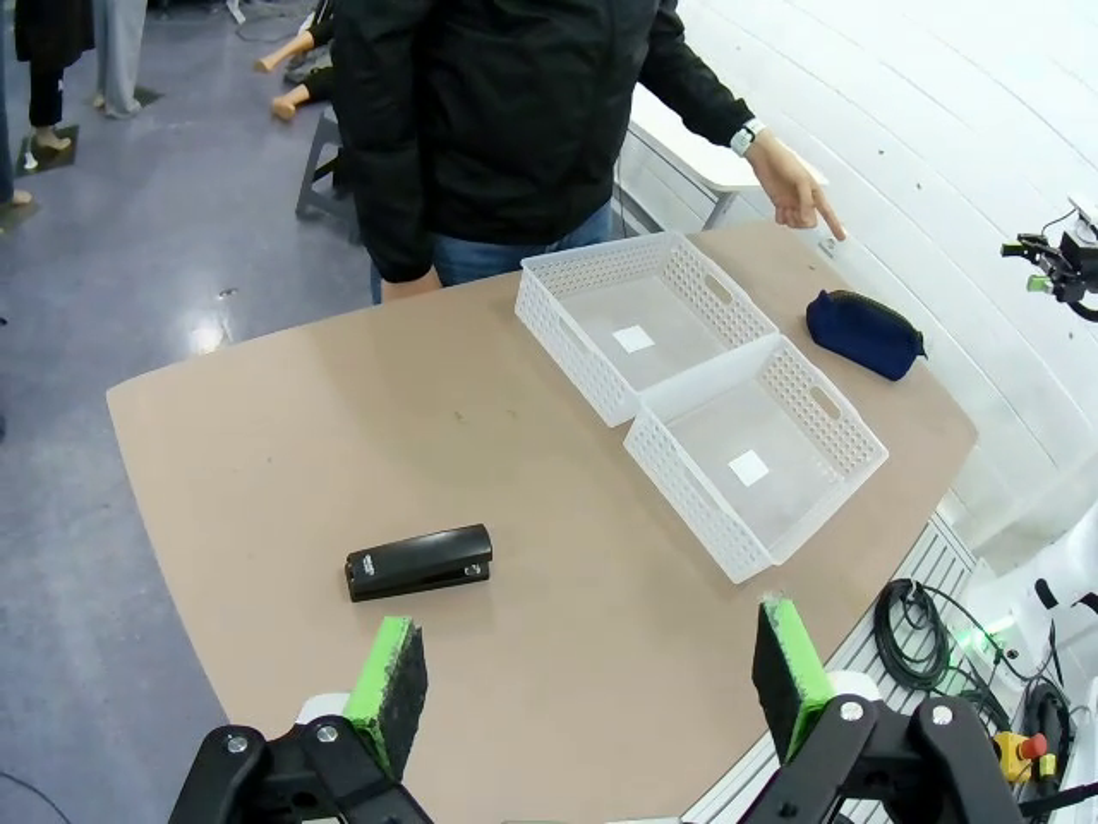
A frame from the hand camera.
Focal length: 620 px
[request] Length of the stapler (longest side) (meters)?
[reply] 0.115
